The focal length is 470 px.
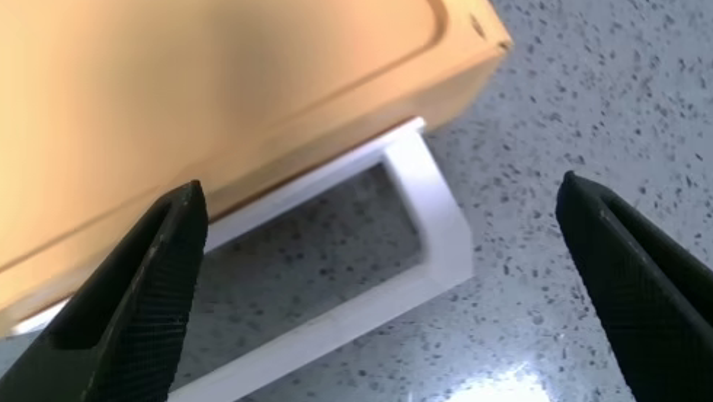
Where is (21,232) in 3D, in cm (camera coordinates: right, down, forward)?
(-10.0, 0.9, 13.6)

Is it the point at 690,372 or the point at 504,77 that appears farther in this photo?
the point at 504,77

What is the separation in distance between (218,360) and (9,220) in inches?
3.86

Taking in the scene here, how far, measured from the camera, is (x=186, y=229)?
102 mm

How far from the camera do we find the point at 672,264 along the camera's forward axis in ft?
0.292

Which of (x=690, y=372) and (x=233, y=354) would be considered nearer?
(x=690, y=372)

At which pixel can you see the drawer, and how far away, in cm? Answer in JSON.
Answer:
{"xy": [179, 112], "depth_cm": 13.9}

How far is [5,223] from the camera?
0.137 metres

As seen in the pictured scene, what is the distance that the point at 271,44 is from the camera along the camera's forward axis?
14.1 centimetres

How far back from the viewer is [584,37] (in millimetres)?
213

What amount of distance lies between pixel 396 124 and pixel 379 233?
6.3 cm

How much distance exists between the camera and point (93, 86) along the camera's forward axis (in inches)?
5.55

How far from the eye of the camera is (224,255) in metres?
0.203

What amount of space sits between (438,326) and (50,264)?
14.4 cm

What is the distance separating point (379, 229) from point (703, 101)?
152mm

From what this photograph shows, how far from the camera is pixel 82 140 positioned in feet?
0.456

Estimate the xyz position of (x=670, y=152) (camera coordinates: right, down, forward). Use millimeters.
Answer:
(135, -21, 205)

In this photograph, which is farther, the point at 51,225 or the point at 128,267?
the point at 51,225
